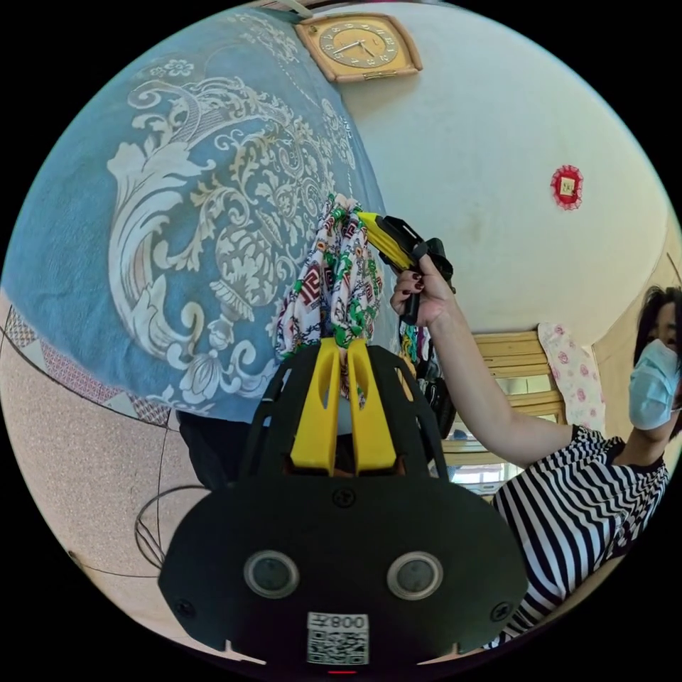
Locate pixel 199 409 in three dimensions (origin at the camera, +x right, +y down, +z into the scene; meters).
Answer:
(-0.117, 0.051, 0.131)

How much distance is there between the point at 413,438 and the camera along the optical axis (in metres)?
0.067

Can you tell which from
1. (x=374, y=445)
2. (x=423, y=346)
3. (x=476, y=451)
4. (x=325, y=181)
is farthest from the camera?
(x=476, y=451)

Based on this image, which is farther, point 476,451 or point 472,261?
point 476,451

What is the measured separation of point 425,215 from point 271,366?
117.0 centimetres

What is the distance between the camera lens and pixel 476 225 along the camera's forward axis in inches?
34.56

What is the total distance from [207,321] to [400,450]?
0.455 feet

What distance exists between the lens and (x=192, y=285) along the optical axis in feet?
0.346

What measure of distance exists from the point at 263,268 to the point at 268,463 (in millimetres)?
165

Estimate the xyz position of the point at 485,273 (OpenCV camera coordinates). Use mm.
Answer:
(1029, -524, 1172)

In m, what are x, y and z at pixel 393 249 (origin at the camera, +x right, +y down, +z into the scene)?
(0.074, -0.145, 0.273)

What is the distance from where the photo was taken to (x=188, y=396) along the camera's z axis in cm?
11.4

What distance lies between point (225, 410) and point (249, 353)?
56 mm

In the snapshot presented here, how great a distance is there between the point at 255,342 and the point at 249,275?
0.058 metres

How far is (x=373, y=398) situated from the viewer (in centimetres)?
8.3

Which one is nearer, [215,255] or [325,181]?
[215,255]

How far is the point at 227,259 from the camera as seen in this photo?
0.132 m

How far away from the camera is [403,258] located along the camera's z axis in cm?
27.9

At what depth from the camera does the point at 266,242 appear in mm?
172

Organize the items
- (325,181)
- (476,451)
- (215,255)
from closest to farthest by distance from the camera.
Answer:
(215,255) → (325,181) → (476,451)

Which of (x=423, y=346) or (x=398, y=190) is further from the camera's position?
(x=423, y=346)

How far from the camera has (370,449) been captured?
0.065 m
